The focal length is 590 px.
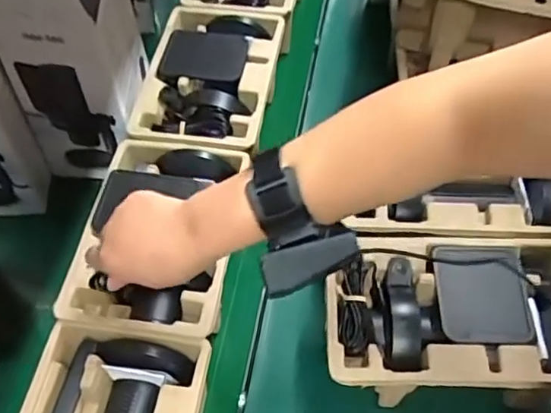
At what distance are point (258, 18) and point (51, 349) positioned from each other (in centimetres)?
50.1

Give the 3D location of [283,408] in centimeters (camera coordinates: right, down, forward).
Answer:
(0.9, 21.4, 59.5)

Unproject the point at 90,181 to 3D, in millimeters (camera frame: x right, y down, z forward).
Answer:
(-242, -30, 779)

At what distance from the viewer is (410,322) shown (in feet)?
1.754

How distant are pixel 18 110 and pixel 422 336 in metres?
0.497

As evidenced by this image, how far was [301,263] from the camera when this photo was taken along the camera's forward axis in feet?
1.356

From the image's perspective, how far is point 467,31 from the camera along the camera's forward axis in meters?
0.654

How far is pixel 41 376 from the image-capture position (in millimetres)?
497

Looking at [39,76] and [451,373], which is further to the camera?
[39,76]

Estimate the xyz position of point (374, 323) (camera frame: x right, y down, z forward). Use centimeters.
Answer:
(9.4, 11.3, 55.0)

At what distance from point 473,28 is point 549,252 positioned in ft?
0.812

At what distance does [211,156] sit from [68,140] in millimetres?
198

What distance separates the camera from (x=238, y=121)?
2.225ft

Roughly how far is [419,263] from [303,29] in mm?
523

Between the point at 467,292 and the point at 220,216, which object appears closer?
the point at 220,216

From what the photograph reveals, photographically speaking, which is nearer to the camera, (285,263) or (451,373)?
(285,263)

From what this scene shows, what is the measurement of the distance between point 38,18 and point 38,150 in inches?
6.82

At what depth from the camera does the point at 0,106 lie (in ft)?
2.079

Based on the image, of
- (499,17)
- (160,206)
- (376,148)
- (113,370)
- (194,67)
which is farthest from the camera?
(194,67)

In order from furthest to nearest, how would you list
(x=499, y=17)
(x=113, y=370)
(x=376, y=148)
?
(x=499, y=17) > (x=113, y=370) > (x=376, y=148)

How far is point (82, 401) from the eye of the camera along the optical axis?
50.8cm

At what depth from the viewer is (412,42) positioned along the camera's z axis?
0.730 metres

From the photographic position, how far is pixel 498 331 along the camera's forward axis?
0.508 meters
